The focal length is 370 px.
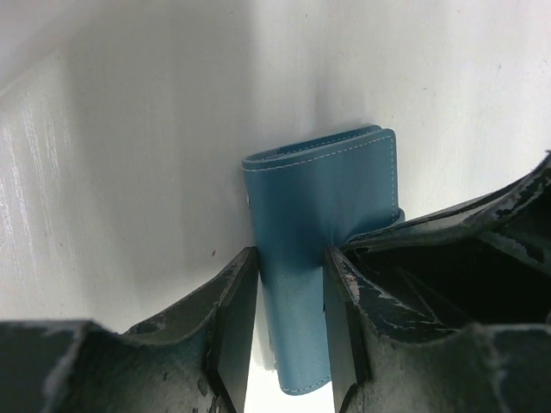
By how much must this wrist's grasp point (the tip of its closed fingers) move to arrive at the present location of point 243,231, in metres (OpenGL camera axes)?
(-0.018, 0.009, 0.000)

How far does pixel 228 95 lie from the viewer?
136mm

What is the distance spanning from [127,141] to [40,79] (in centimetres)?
2.8

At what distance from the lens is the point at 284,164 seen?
0.13 meters

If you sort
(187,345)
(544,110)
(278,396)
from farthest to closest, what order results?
1. (544,110)
2. (278,396)
3. (187,345)

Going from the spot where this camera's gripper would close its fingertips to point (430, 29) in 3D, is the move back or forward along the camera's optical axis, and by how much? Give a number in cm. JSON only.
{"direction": "forward", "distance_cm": 3.7}

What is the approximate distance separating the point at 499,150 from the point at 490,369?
26.0 cm

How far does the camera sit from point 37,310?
0.12 metres

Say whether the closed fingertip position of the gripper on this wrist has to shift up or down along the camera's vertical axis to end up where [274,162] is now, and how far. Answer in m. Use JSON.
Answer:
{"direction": "up", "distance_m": 0.034}

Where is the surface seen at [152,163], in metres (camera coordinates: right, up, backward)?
(-0.041, 0.014, -0.126)

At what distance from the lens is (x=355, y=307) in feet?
0.28

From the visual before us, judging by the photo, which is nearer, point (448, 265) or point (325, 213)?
point (448, 265)

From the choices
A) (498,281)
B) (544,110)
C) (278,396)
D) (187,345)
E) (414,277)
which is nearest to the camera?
(187,345)

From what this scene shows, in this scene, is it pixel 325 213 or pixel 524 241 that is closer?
pixel 524 241

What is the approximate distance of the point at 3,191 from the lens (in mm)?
106

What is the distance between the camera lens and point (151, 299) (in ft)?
0.44

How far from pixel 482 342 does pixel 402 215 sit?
5.72 inches

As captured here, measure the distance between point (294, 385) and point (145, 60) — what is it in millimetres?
139

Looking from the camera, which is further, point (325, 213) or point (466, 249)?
point (325, 213)

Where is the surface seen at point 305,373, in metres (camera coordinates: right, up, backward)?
(0.013, -0.073, -0.160)

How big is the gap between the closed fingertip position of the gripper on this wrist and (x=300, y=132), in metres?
0.05

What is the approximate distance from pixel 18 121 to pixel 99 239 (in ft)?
0.13

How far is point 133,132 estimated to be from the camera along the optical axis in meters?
0.12

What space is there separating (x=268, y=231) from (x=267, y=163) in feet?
0.08

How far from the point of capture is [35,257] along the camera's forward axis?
0.370 ft

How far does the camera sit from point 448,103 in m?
0.20

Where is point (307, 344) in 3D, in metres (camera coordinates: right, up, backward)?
(0.014, -0.058, -0.156)
